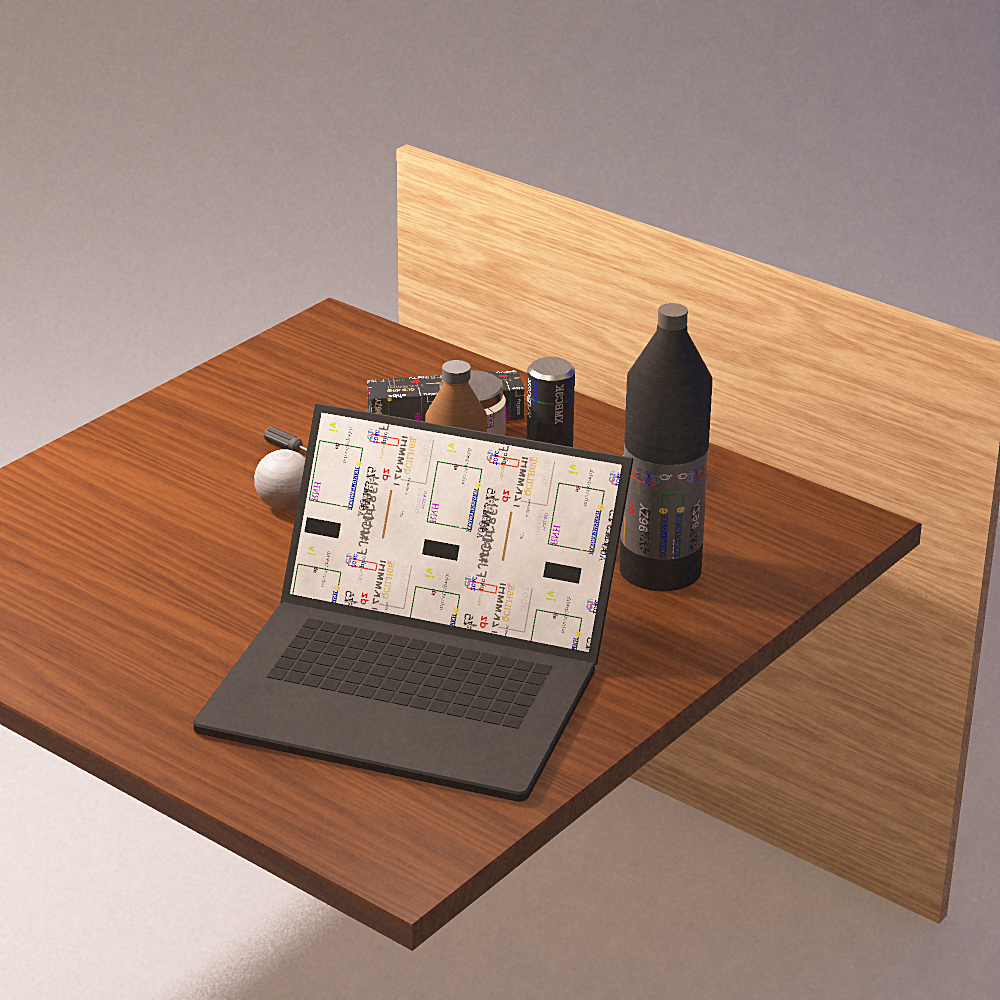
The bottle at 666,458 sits 2.63 meters from the camera.
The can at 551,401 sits 2.85 meters from the camera.
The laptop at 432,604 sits 2.63 meters from the camera.
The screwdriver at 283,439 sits 2.95 meters from the camera.
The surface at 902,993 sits 3.17 meters from the camera.
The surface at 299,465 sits 2.82 meters from the camera.
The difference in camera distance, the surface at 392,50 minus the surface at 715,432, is 2.69 meters.
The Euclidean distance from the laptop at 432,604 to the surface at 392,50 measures 3.44 meters.
